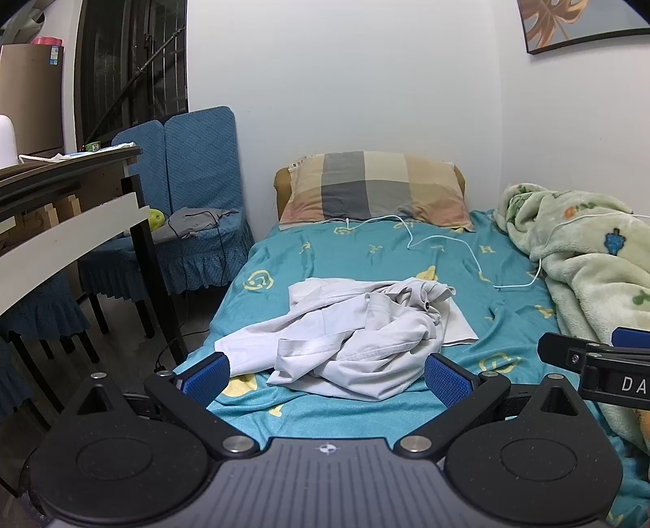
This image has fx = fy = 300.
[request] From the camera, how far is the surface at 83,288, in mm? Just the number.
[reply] 1063
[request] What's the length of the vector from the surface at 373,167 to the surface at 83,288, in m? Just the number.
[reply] 1.403
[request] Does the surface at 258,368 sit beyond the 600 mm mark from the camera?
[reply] no
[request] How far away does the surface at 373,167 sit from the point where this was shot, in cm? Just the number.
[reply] 113.6
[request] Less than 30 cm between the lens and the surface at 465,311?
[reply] no
